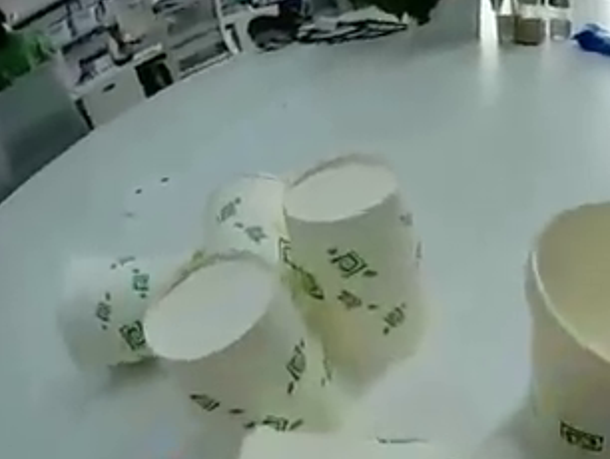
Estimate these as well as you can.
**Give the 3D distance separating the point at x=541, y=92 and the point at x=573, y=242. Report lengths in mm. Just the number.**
400

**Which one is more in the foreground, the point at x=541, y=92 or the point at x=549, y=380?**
point at x=549, y=380

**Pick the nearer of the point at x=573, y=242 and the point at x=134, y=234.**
point at x=573, y=242

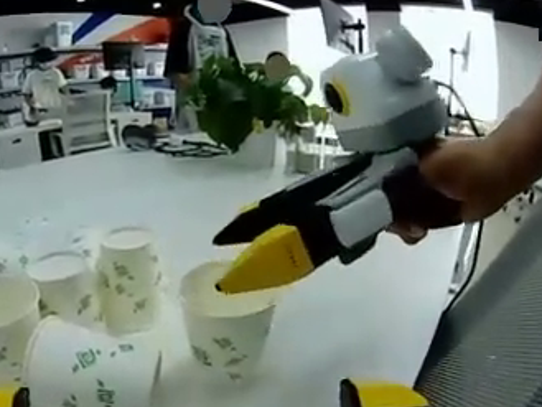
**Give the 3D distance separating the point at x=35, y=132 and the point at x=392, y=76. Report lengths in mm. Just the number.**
2998

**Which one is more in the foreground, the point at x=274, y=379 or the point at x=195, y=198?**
point at x=274, y=379

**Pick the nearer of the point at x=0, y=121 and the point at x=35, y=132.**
point at x=35, y=132

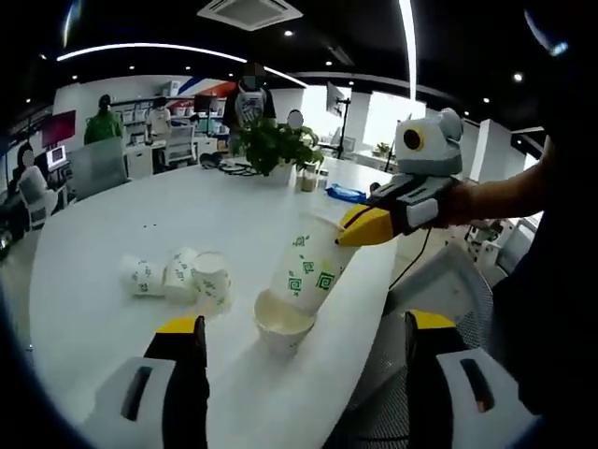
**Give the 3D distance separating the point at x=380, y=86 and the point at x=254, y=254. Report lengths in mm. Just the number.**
6092

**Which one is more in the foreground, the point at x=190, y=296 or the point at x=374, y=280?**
point at x=190, y=296

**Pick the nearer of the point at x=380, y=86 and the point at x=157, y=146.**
point at x=157, y=146

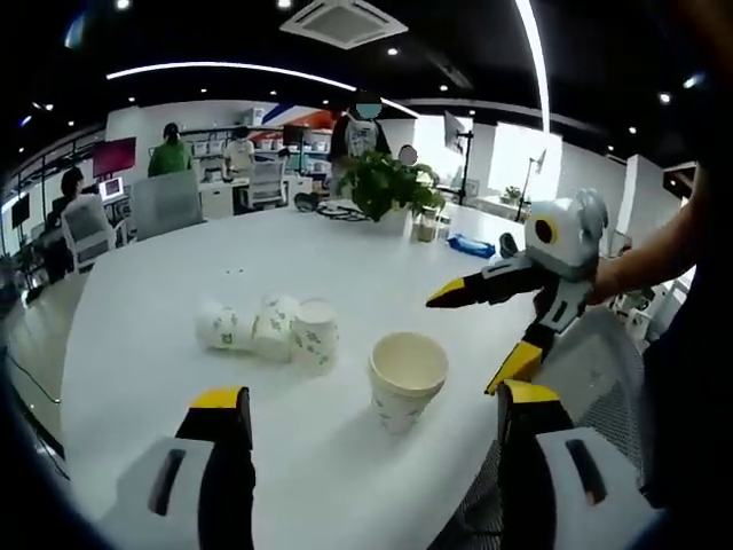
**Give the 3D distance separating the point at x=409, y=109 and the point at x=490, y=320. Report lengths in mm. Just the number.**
6668

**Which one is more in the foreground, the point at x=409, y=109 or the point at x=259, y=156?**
point at x=259, y=156

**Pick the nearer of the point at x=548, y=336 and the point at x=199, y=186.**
point at x=548, y=336

